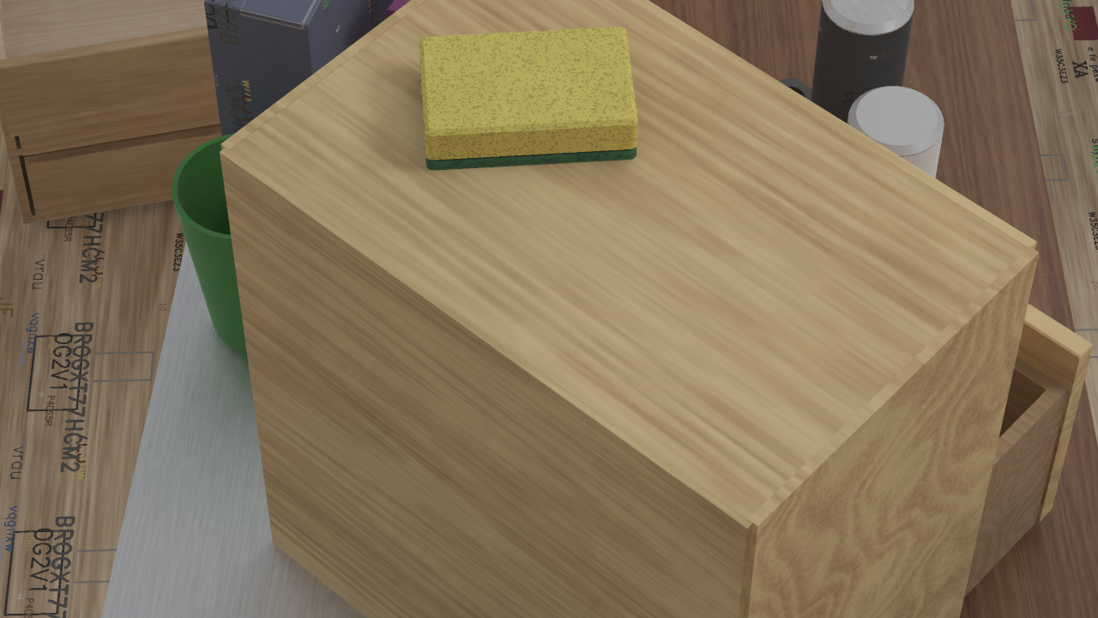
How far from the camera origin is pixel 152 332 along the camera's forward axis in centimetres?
265.3

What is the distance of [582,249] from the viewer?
1211 millimetres

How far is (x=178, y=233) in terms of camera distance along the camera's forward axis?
2.733 m

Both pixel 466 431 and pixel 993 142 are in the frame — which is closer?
pixel 466 431

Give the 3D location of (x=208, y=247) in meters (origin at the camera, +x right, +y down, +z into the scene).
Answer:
(-0.187, -0.034, 1.495)

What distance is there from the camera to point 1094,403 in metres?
2.600

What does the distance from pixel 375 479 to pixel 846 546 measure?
0.827 feet

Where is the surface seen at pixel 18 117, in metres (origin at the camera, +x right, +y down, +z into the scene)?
(-0.463, -0.167, 2.382)

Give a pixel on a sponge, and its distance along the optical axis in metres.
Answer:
(527,98), 1.233 metres

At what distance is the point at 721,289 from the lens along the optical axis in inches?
47.12

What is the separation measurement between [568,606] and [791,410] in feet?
0.602

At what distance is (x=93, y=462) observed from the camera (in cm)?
255.5

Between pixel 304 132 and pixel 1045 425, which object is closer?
pixel 304 132

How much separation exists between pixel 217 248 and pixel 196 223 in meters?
0.018

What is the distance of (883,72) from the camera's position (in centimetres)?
158.6

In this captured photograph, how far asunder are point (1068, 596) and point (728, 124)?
37.8 centimetres

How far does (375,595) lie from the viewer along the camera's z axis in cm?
143.6
